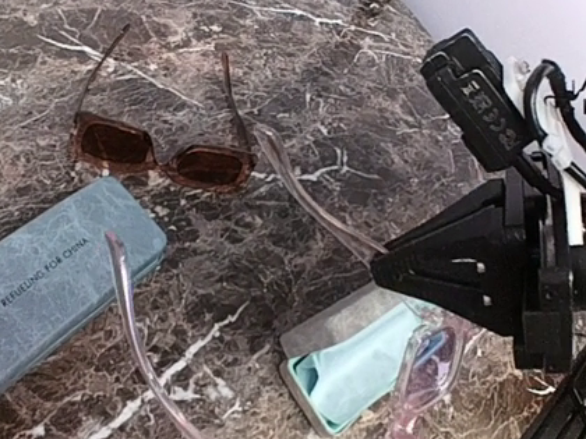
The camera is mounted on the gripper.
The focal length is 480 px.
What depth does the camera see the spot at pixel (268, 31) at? 53.6 centimeters
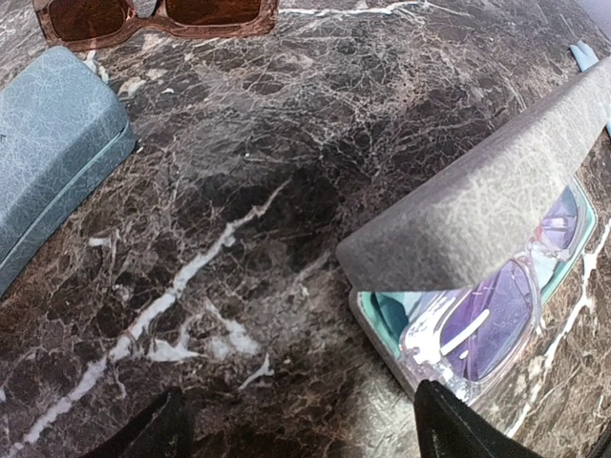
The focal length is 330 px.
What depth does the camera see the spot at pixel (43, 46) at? 14.7 centimeters
